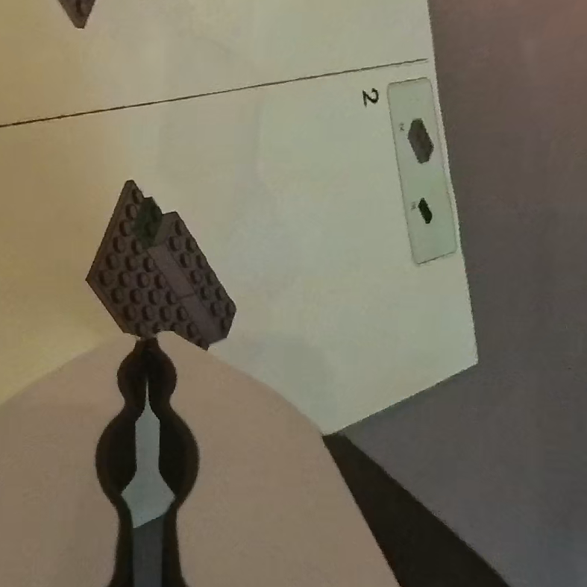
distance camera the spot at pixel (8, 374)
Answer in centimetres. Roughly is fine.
about 12 centimetres
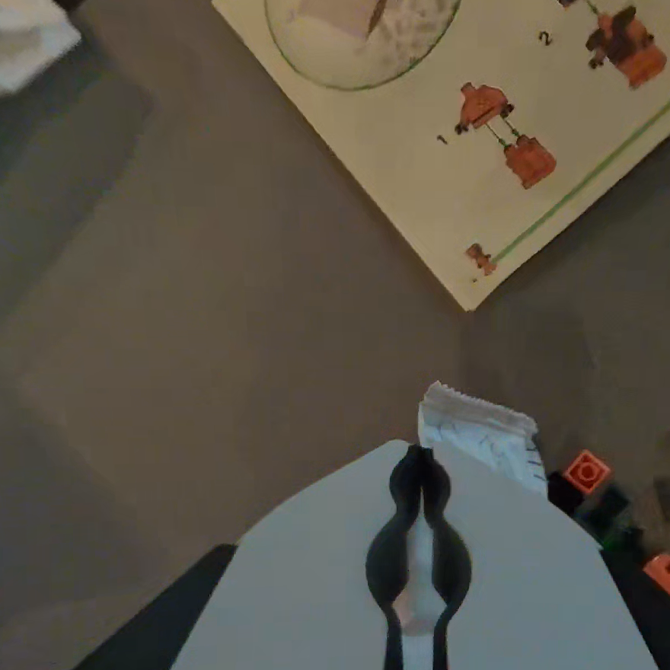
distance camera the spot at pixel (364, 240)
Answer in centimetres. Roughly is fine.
about 27 centimetres
